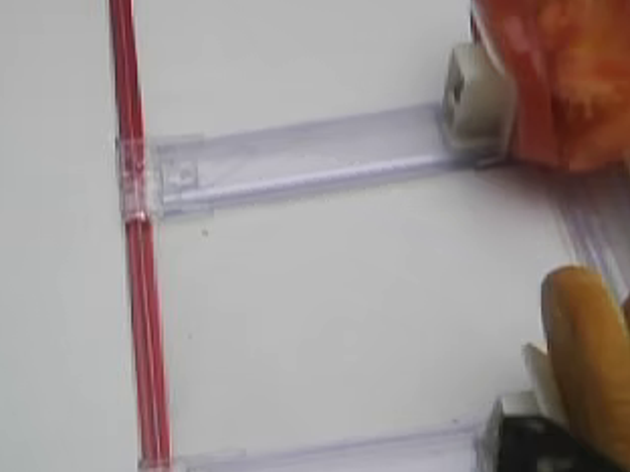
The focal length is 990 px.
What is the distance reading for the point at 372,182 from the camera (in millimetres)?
396

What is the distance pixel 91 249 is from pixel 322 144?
103 mm

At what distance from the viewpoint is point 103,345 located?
1.181ft

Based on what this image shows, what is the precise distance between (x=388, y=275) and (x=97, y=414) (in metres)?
0.12

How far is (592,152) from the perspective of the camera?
363 millimetres

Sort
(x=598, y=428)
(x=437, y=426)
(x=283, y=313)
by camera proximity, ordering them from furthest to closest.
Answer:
(x=283, y=313), (x=437, y=426), (x=598, y=428)

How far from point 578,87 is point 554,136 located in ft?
0.07

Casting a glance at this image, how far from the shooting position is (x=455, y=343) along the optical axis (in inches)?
14.08

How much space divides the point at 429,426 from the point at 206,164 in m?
0.14

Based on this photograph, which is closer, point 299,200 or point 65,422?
point 65,422

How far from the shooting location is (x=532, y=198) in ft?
1.28

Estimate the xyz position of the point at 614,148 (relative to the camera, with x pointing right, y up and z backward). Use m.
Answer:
(0.104, 0.030, -0.359)

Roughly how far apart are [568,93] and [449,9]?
9.6 cm

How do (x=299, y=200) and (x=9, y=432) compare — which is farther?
(x=299, y=200)

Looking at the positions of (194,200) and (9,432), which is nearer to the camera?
(9,432)

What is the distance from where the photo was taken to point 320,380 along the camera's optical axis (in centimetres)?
35.1

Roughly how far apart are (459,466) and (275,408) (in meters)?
0.06

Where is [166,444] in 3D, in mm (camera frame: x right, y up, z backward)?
(-51, -73, -339)

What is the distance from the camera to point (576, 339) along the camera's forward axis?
261 mm

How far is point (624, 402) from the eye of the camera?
245 mm

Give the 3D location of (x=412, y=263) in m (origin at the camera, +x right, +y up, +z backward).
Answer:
(0.036, -0.010, -0.376)

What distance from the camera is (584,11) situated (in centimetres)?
38.0

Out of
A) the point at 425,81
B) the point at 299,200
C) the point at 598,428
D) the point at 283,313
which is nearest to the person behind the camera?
the point at 598,428
